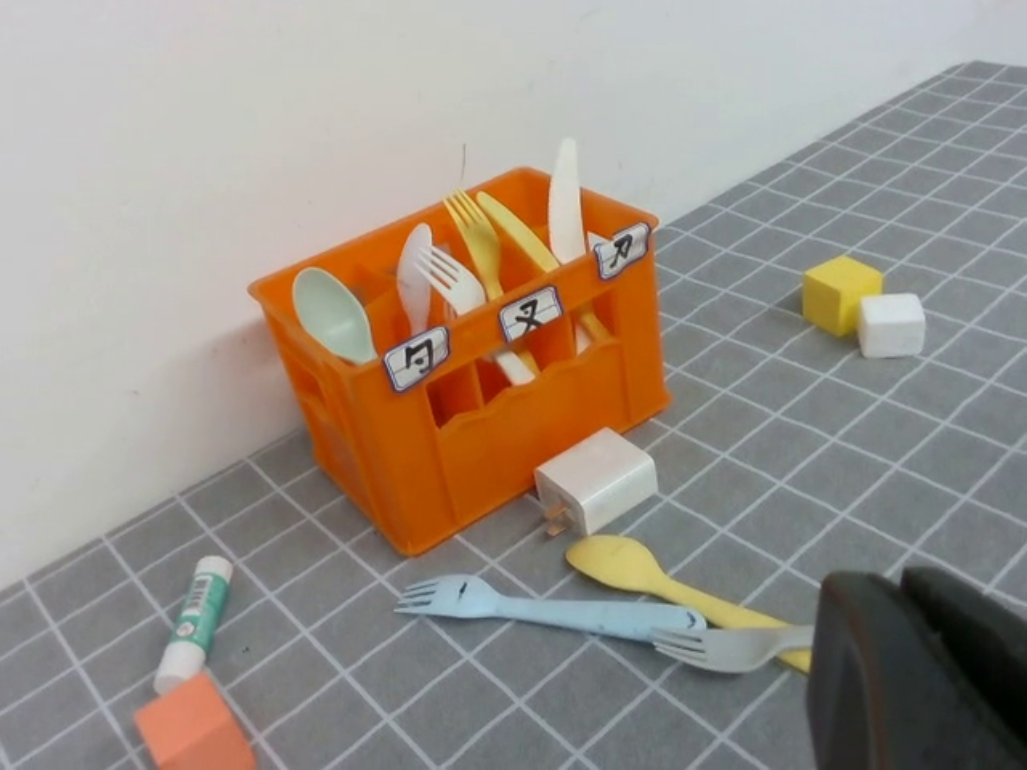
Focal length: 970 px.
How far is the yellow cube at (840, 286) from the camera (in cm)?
64.7
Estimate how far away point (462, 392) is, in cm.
52.2
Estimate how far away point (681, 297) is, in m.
0.734
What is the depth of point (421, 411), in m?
0.503
